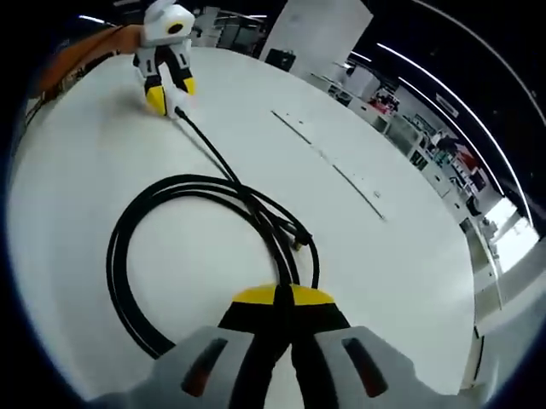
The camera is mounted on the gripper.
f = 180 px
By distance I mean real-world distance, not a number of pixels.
Distance from point x=182, y=260 to point x=309, y=273? No need to be exact.
10 cm

Quick one: depth of point x=304, y=78? No need to be exact.
231 cm

how far away is point x=163, y=91 from the camera in this shot
No need to be exact.
17 cm

How much distance separates the camera from point x=217, y=287? No need to be exact.
11 cm

